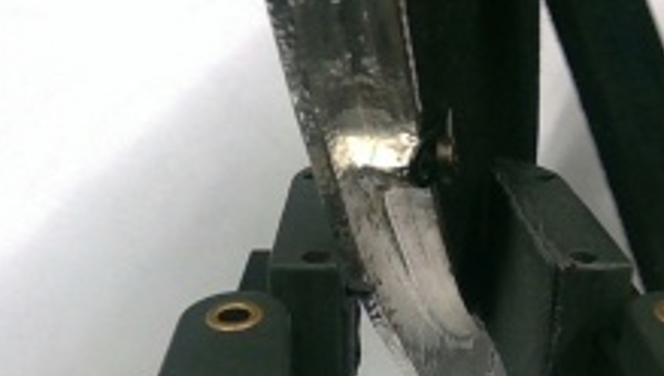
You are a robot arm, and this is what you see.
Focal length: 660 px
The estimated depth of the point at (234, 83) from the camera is 237 mm.
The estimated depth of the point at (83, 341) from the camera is 160 mm.
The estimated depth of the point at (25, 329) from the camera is 162 mm.
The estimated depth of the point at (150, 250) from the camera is 181 mm.
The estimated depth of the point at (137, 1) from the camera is 275 mm.
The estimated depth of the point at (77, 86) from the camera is 233 mm.
